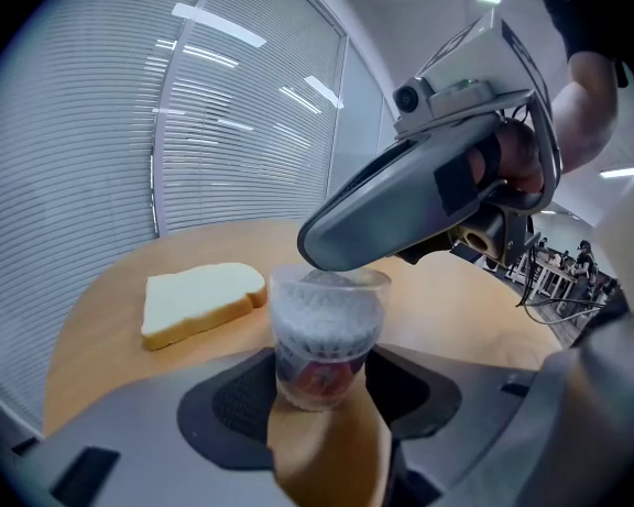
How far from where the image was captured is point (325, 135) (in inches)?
41.58

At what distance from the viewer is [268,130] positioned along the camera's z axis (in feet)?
2.32

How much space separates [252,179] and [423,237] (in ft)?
2.80

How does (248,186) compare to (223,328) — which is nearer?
(223,328)

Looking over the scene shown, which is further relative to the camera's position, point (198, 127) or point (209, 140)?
point (209, 140)

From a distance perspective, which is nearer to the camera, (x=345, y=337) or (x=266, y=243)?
(x=345, y=337)

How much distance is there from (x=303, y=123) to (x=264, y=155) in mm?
365

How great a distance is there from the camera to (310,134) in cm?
94.4

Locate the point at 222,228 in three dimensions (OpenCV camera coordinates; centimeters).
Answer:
(-31.6, -8.7, 51.3)

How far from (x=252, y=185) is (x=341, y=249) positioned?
0.83m

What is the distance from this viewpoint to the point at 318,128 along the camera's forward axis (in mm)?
978

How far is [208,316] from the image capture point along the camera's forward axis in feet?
0.41

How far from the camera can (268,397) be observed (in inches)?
2.70

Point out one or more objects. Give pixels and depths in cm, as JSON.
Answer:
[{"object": "cotton swab container", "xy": [325, 338], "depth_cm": 5.9}]

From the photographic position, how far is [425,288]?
251mm

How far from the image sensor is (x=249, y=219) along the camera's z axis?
2.635 ft

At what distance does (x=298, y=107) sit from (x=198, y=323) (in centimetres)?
113.7

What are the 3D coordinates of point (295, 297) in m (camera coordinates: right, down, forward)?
(-0.010, 0.020, 0.072)
